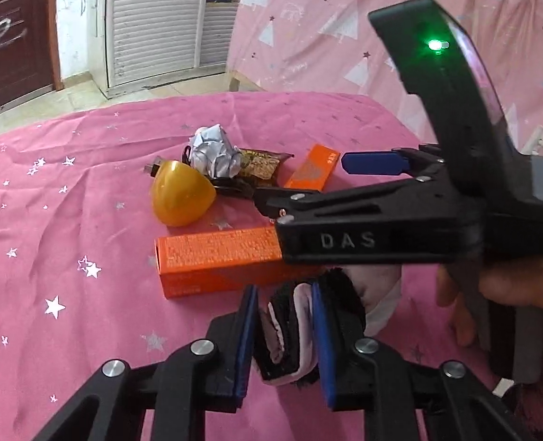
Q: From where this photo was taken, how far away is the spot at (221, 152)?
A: 19.0 centimeters
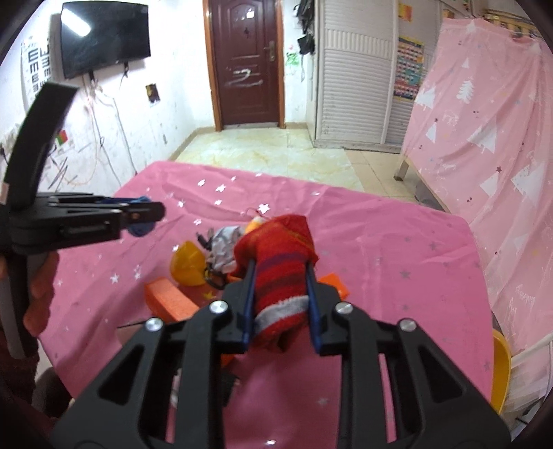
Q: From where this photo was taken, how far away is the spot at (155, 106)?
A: 154.1 centimeters
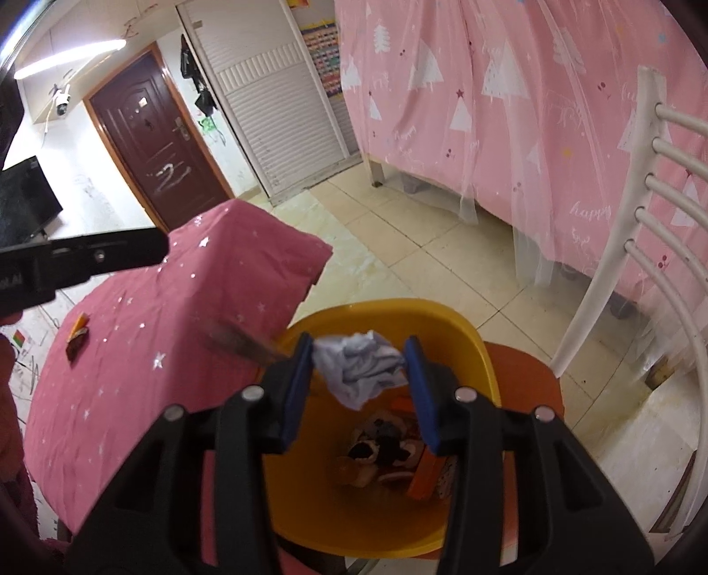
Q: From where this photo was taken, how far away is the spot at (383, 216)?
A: 154.1 centimeters
